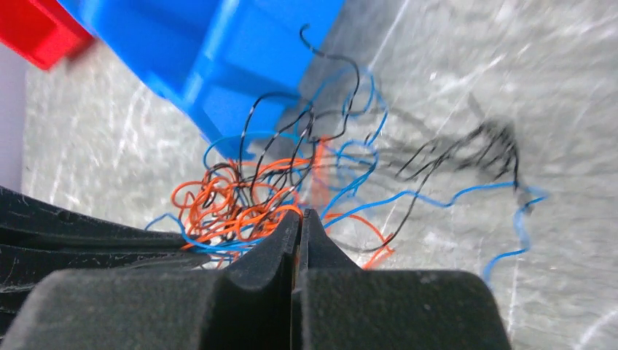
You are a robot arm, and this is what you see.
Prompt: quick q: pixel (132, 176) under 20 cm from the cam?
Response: No.

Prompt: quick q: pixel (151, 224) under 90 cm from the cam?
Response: Yes.

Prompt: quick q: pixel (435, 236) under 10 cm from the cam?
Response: No.

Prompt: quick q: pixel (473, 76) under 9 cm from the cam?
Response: No.

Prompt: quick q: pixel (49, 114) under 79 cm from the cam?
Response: Yes.

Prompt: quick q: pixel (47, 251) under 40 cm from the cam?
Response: Yes.

